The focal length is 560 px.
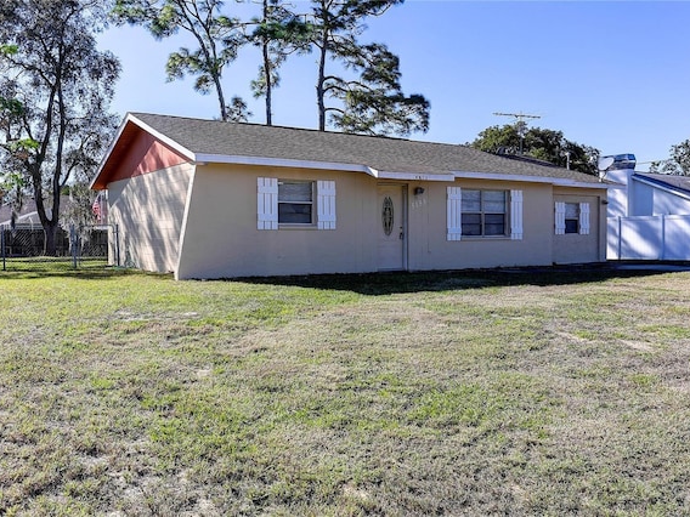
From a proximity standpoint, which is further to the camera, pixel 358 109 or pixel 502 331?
pixel 358 109

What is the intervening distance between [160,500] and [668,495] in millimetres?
2259

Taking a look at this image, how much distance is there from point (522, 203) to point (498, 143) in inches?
1037

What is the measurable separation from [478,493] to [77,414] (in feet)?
7.96

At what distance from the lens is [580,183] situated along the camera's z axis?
15.0 m

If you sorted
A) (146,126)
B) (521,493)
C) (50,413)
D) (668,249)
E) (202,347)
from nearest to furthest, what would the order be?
(521,493) < (50,413) < (202,347) < (146,126) < (668,249)

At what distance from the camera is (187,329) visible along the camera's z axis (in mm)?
5709

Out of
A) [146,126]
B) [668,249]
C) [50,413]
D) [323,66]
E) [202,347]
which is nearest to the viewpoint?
[50,413]

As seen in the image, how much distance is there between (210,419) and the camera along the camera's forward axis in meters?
3.35

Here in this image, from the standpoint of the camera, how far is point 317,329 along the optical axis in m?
5.73

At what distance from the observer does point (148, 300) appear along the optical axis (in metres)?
7.55

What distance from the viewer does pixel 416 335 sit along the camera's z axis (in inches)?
212

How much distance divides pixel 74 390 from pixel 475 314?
428 cm

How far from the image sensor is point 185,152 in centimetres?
1006

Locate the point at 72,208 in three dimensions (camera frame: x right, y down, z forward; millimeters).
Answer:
(-15396, -2849, 31804)

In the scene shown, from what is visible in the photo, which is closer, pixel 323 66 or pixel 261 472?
pixel 261 472

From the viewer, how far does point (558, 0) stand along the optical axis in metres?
14.1

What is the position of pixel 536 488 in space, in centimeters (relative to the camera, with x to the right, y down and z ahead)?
(88, 105, 255)

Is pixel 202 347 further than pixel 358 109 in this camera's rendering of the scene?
No

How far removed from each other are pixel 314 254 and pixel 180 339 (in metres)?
6.20

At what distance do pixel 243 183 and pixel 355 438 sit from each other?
817 centimetres

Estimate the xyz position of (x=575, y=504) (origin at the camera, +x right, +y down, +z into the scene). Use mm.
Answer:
(1003, 1071, 2418)

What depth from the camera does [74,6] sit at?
81.5ft
